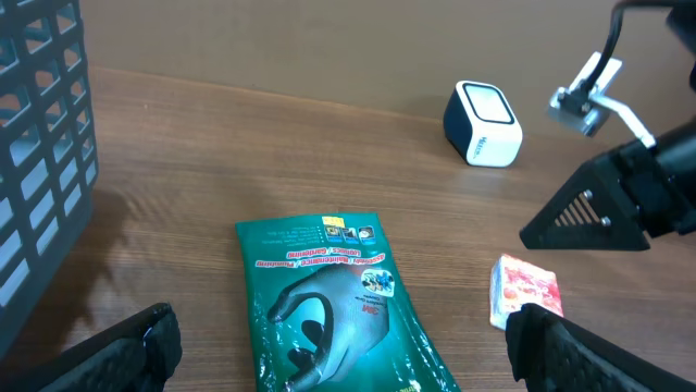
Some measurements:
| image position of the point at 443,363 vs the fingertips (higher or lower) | lower |
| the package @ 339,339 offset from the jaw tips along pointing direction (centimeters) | 11 |
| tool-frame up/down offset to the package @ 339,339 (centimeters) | down: 12 |
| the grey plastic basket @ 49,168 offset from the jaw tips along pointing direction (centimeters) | 14 |
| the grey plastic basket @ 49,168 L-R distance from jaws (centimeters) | left: 20 |
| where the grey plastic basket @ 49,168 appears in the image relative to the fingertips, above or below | above |
